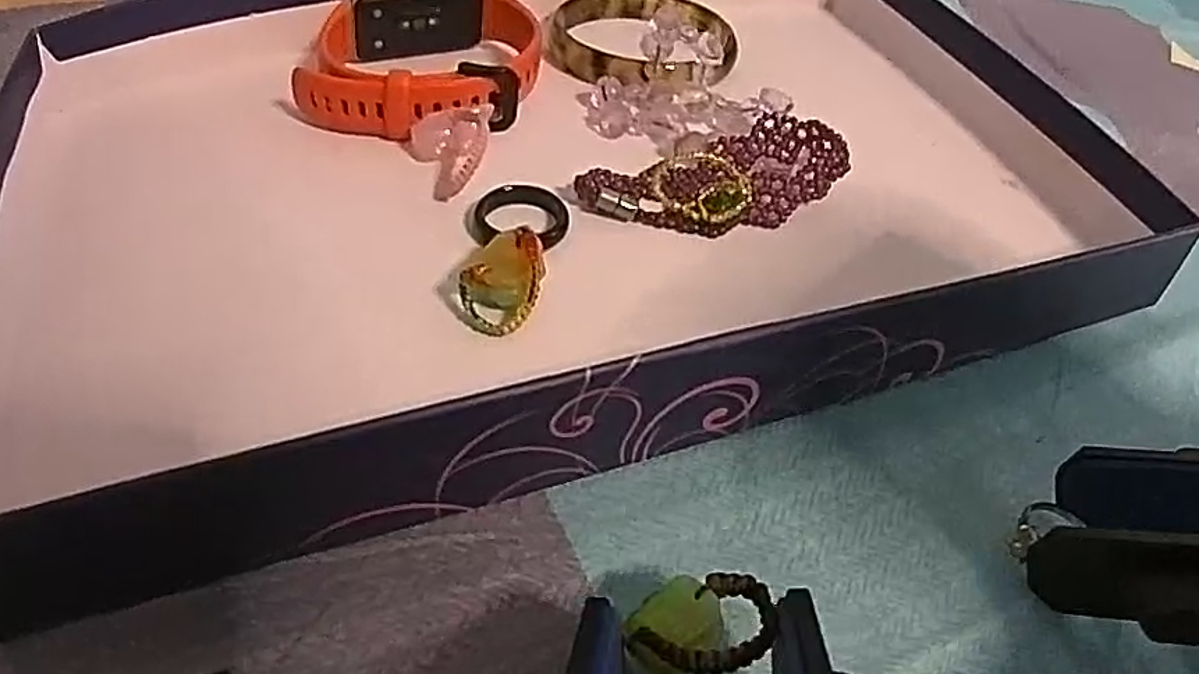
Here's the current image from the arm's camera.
Q1. From the camera, how far is the yellow amber pendant at (502, 280)? Round it. Tell me briefly.
A1. The distance from the camera to the yellow amber pendant at (502, 280) is 7 inches.

Q2. Depth estimate for the orange smartwatch, please. Round it. Tell me briefly.
A2. In this image, the depth of the orange smartwatch is roughly 9 inches.

